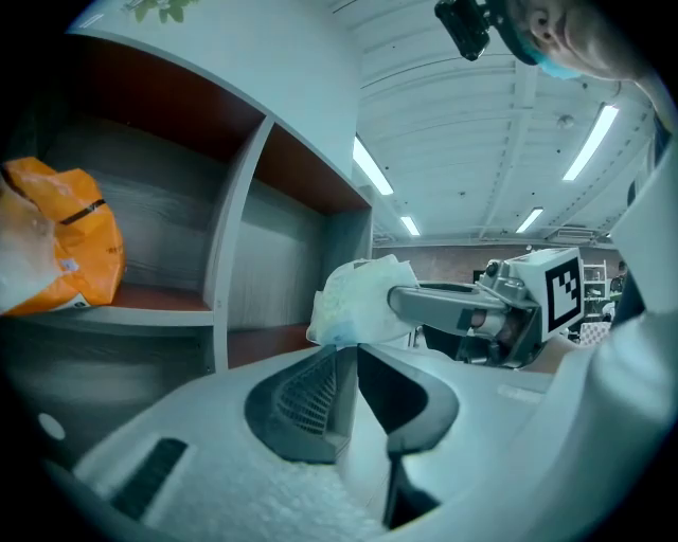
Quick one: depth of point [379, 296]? 0.155 m
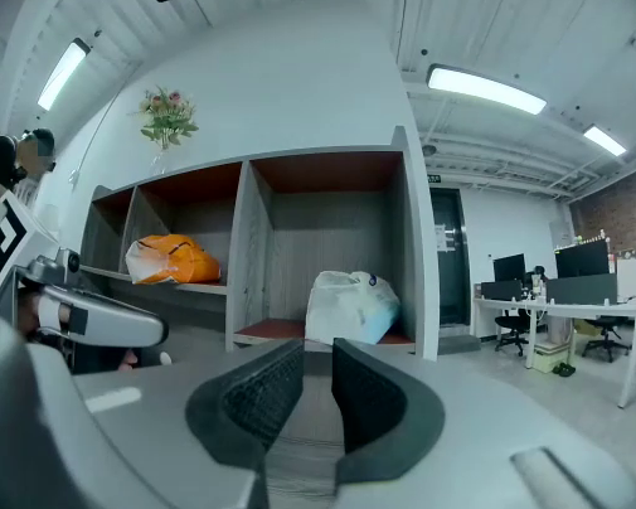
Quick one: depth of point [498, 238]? 2.596 m
